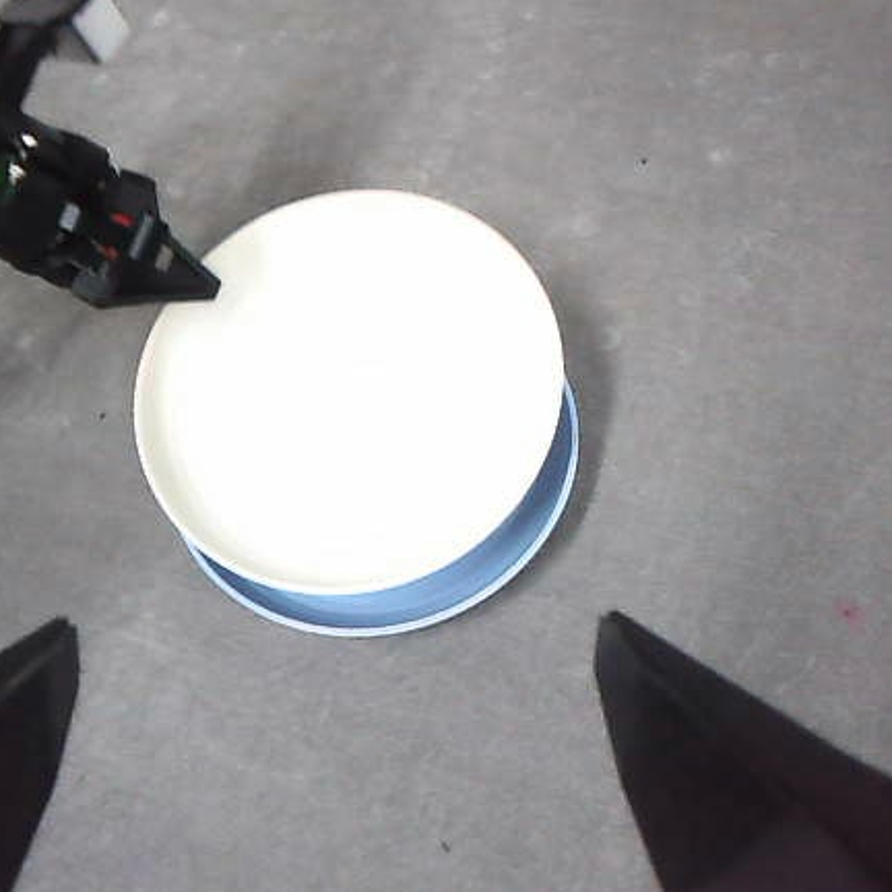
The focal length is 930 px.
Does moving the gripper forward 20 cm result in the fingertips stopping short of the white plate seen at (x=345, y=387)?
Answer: yes
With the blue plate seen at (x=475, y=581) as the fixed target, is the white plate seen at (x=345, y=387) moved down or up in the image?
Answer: down
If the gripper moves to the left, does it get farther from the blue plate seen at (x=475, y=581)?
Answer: yes
